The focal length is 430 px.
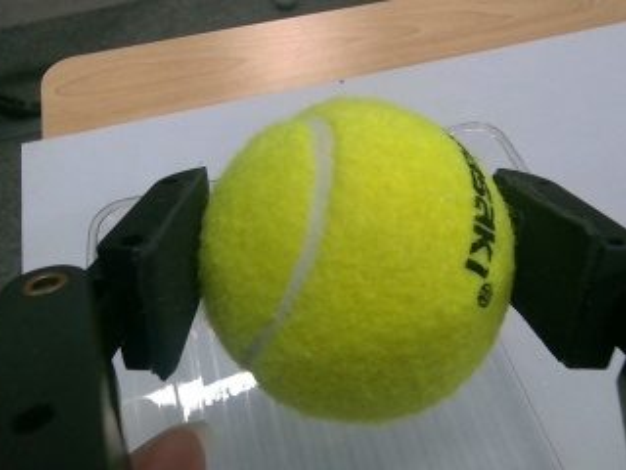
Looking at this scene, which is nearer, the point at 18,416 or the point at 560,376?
the point at 18,416

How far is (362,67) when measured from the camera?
1.073ft

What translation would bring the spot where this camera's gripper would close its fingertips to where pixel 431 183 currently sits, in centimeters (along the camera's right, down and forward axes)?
(1.0, -0.3, -4.6)

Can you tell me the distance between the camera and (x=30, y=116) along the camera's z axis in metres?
1.152

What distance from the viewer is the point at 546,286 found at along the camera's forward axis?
0.083 metres

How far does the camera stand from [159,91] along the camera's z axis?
31.6 centimetres

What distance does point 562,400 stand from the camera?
189mm

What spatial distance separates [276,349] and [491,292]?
0.034 m

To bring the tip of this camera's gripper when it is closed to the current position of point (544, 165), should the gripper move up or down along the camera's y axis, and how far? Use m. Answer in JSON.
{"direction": "up", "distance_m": 0.037}

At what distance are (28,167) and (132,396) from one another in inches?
6.28

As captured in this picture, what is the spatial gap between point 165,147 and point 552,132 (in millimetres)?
243

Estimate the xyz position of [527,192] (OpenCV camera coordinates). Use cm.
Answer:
(4.6, -0.9, 9.0)

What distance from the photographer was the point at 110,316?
0.074 m

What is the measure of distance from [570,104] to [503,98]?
4.5 cm

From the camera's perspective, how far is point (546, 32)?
350 mm

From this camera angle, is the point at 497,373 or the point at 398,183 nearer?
the point at 398,183

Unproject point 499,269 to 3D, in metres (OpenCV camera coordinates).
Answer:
(0.029, 0.005, 0.066)

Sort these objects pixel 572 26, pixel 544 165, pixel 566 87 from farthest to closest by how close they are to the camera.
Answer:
pixel 572 26 > pixel 566 87 > pixel 544 165

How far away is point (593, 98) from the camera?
0.280 meters

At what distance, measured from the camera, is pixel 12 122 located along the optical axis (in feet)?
3.756

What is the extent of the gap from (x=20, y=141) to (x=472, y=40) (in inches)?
46.50

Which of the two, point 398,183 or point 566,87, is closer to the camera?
point 398,183

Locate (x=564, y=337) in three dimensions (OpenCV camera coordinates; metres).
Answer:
(0.047, 0.019, 0.079)

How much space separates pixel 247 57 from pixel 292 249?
1.014 ft

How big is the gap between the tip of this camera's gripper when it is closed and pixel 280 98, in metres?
0.194

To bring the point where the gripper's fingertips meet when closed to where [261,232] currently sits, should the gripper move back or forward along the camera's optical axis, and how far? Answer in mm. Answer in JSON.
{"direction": "back", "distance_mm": 43}

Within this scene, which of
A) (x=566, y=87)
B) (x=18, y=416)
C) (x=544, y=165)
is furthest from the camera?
(x=566, y=87)
